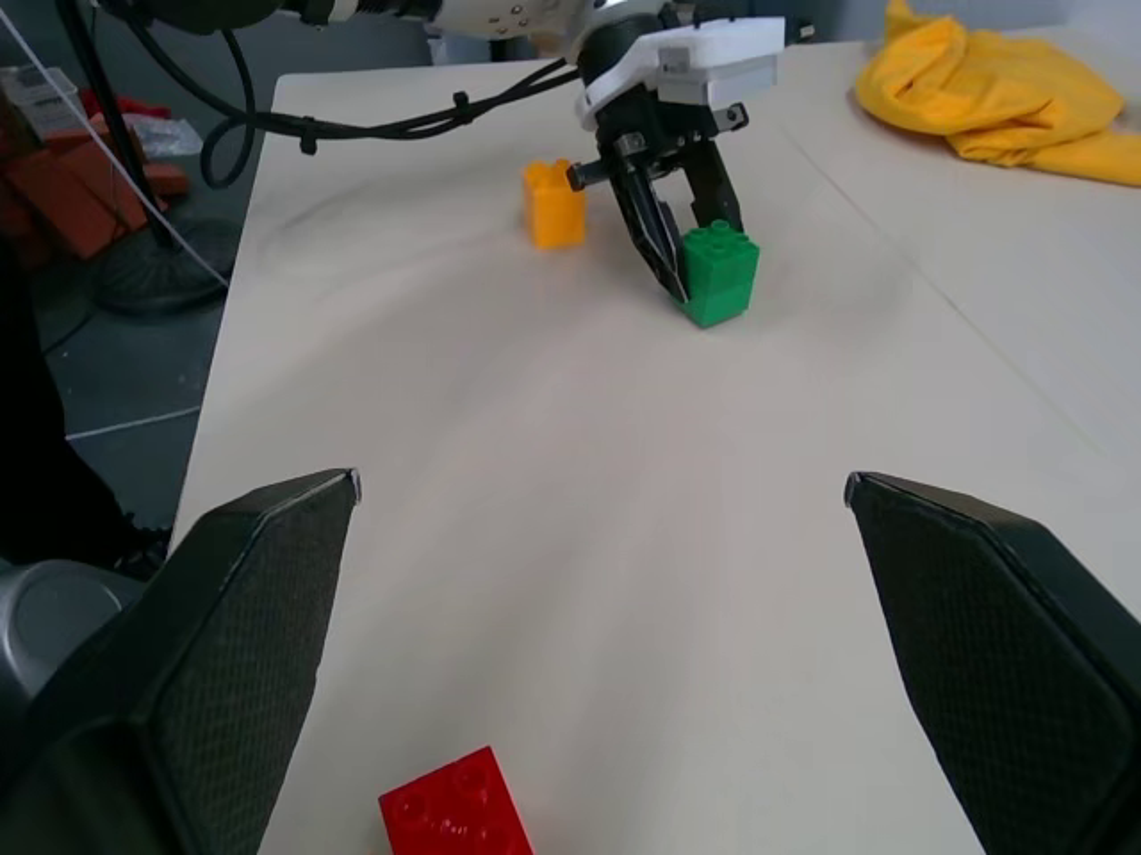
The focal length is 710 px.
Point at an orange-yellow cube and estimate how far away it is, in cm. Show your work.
Pixel: (553, 205)
Edges: (553, 165), (557, 246)
Size in the image = √((557 − 553)² + (246 − 165)²) = 81 px
Physical size ≈ 4.5 cm
Depth = focal length × physical size / size in the image = 710 × 4.5 / 81 = 39.4 cm
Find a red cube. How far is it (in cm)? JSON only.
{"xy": [453, 811], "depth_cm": 16.7}
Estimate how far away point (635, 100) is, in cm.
33.1
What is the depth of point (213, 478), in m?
0.287
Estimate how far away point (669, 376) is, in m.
0.337
